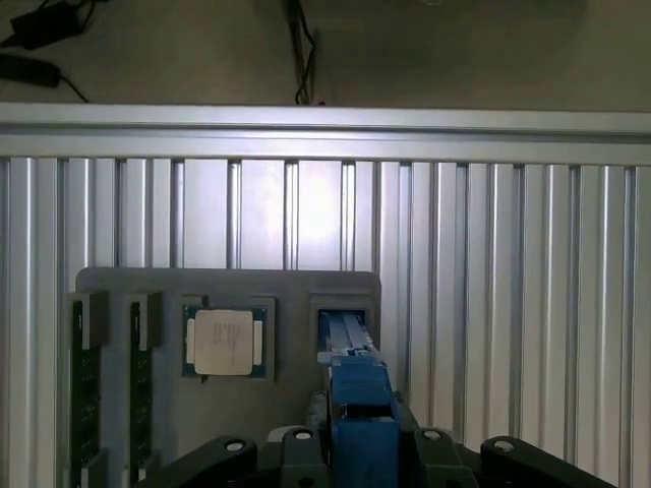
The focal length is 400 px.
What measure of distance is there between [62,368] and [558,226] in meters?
0.360

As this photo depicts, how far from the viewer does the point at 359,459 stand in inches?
3.97

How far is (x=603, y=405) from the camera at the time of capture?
0.279 m

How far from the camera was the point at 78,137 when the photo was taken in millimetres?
273

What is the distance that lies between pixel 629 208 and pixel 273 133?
25.7 centimetres

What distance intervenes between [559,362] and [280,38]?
3.638 ft

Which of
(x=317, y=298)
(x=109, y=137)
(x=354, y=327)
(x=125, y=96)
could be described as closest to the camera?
(x=354, y=327)

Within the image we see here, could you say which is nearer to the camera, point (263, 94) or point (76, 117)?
point (76, 117)

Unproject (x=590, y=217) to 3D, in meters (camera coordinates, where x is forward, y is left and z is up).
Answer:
(0.280, -0.188, 0.022)

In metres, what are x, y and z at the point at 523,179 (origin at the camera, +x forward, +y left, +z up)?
(0.280, -0.140, 0.049)

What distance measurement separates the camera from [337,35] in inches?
43.85

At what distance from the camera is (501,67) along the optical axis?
44.06 inches

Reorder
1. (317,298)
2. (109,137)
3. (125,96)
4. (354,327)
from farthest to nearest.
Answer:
(125,96)
(109,137)
(317,298)
(354,327)

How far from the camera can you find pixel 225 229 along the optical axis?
0.902 ft

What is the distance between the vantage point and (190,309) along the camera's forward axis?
259 millimetres

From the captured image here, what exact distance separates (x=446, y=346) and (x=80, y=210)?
0.883ft

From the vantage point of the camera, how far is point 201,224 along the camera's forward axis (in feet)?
0.902

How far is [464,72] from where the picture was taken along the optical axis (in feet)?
3.660

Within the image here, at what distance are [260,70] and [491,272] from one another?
3.345ft

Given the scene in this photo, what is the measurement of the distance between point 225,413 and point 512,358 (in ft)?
0.659

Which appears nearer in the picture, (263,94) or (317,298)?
(317,298)

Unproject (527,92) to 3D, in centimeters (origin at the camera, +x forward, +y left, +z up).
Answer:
(111.8, -57.1, 44.2)

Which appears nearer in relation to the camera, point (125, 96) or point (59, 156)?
point (59, 156)
